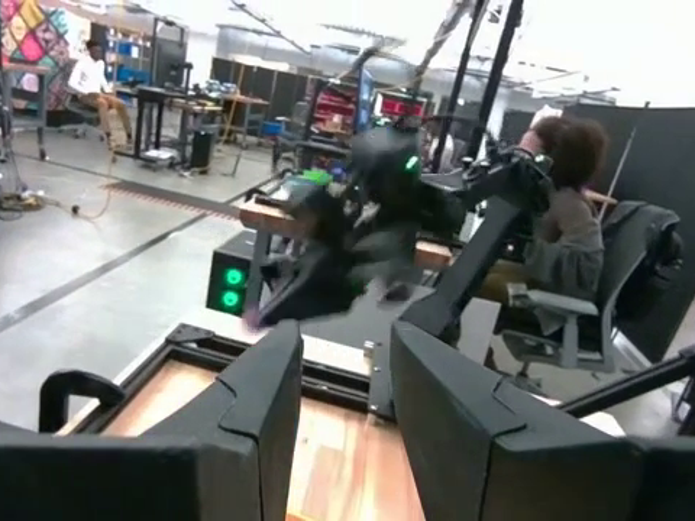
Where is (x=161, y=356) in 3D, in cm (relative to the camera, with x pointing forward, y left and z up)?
(65.9, 27.1, -14.0)

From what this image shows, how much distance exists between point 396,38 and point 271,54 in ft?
4.709

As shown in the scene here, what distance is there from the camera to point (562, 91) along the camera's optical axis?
4755 millimetres

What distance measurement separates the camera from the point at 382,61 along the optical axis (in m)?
5.179

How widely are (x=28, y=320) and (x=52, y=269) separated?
2.120 ft

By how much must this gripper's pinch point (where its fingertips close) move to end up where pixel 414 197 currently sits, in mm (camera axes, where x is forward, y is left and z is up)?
(356, -64, 81)

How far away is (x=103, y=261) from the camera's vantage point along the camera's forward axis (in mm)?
3015

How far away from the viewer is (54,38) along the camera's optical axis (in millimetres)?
4788

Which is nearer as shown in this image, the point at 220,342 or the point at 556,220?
the point at 220,342

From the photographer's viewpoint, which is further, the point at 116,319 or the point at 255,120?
the point at 255,120

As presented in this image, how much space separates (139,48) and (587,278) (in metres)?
5.550

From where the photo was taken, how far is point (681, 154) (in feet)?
10.721

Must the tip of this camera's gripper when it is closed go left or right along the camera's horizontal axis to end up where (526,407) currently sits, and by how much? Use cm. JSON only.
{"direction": "right", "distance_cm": 2.4}

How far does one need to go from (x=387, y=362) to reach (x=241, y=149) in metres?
5.468

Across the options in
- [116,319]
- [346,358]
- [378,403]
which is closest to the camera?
[378,403]

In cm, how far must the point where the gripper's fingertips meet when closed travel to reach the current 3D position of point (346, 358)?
69.4

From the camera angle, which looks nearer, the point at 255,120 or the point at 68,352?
the point at 68,352

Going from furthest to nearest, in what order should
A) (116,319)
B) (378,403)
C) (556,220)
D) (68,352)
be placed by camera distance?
(116,319)
(68,352)
(556,220)
(378,403)

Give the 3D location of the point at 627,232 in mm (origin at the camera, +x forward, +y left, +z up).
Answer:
(1930, -1096, 111)

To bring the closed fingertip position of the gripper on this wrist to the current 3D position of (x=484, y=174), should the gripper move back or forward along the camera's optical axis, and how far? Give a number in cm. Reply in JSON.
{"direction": "forward", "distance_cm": 47.6}

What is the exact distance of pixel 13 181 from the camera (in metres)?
3.736

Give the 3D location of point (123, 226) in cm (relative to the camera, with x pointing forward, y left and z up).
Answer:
(371.2, 184.2, 28.0)

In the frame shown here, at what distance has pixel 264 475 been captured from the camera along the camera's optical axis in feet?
0.196

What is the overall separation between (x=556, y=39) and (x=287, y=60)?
2.814 m

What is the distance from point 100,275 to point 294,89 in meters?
3.534

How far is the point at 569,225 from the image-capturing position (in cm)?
177.6

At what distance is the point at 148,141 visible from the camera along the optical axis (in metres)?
5.707
